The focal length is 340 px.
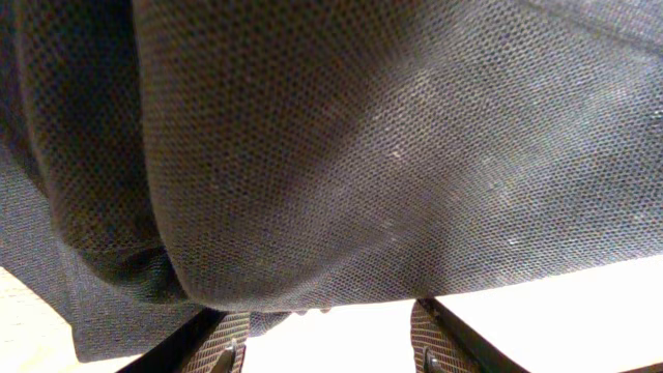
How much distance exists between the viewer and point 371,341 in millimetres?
184

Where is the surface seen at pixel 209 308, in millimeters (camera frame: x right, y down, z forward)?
(-29, 28, 78)

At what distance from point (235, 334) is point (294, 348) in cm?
10.0

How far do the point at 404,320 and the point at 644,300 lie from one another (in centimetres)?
18.4

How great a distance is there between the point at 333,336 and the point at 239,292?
11.2 centimetres

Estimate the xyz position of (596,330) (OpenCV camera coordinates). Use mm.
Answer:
(193, 104, 244)

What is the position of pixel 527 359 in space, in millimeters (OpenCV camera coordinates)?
(147, 130, 252)

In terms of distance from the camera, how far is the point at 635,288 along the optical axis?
0.697ft

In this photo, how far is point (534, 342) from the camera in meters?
0.235

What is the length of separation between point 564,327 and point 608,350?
0.303 ft

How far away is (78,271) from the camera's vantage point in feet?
0.362

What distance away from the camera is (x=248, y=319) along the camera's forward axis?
0.320 feet

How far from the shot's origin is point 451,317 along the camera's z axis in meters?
0.075

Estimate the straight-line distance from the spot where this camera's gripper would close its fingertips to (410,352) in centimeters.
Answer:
13.5

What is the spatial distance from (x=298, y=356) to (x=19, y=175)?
0.476 feet

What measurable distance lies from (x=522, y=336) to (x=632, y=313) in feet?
0.288

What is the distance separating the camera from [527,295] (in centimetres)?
19.0

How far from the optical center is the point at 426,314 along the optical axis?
83 mm

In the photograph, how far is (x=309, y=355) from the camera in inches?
7.10
